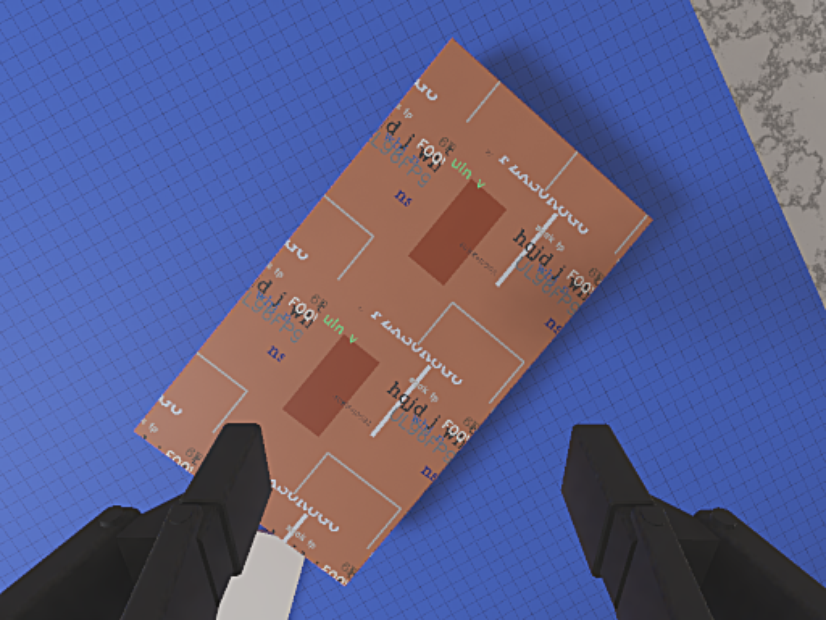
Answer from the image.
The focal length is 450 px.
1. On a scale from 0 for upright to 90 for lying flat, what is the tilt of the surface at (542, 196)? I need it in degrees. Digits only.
90
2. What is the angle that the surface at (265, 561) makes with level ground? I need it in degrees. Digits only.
0
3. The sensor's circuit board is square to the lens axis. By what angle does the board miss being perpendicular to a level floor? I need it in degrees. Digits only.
84
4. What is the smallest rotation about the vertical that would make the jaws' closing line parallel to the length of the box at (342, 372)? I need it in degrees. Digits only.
50
